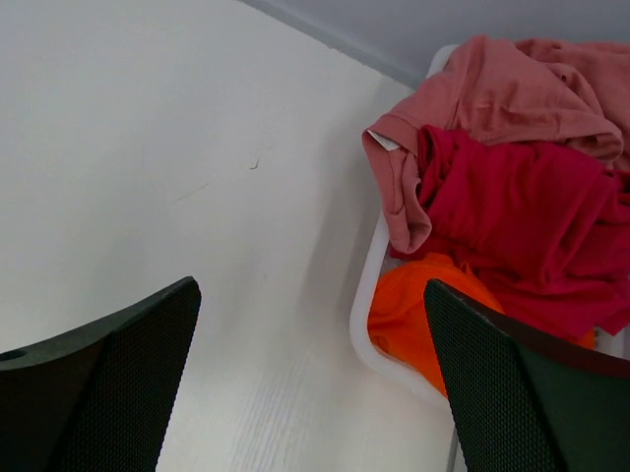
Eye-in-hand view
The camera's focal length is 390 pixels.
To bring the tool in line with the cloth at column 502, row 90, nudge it right.
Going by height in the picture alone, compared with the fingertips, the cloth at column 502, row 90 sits higher.
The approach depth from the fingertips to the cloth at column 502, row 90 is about 0.22 metres.
